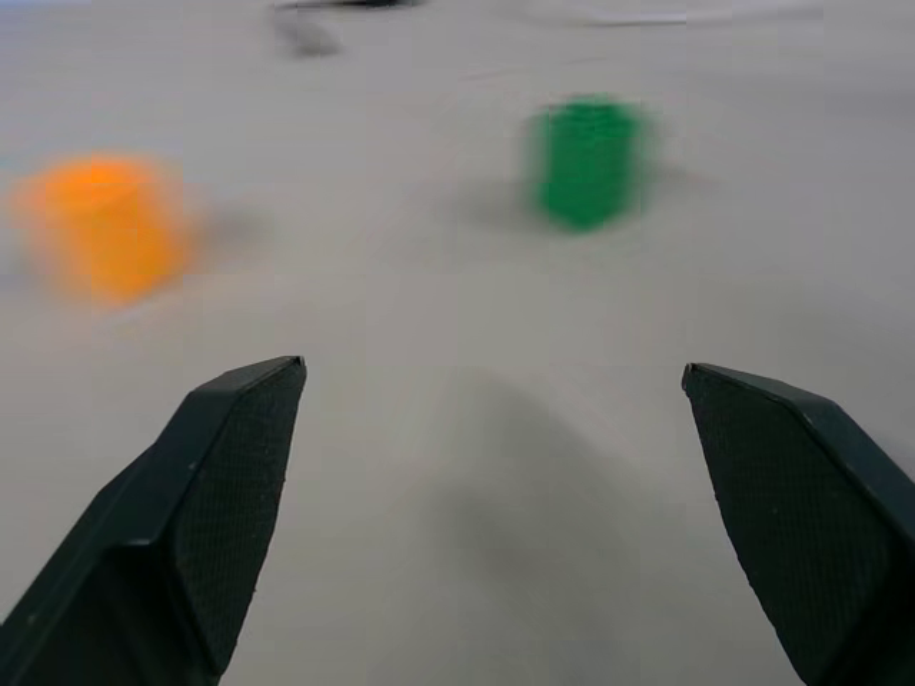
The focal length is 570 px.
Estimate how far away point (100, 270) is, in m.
0.194
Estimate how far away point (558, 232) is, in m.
0.211
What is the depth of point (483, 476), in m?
0.127
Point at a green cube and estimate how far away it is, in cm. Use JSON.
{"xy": [589, 136], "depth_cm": 20.7}
